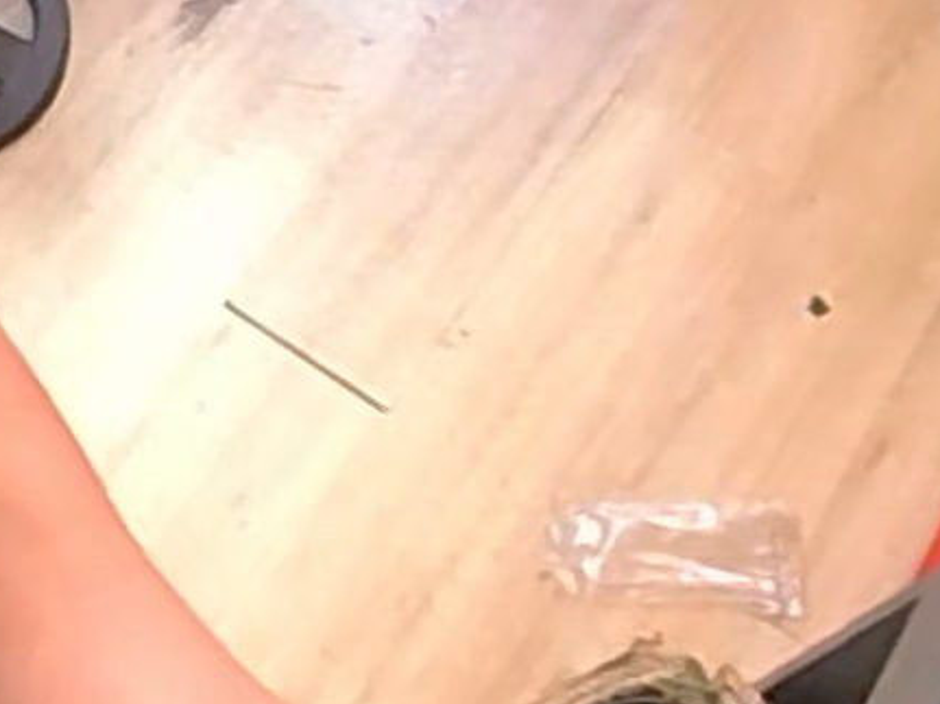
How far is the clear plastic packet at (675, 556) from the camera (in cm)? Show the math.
Edges: (548, 531), (803, 571)
Actual size ≈ 23.3 cm
Apparent size = √((803 − 548)² + (571 − 531)²) = 258 px
Focal length ≈ 1590 px
Depth = focal length × actual size / apparent size = 1590 × 23.3 / 258 = 143.6 cm
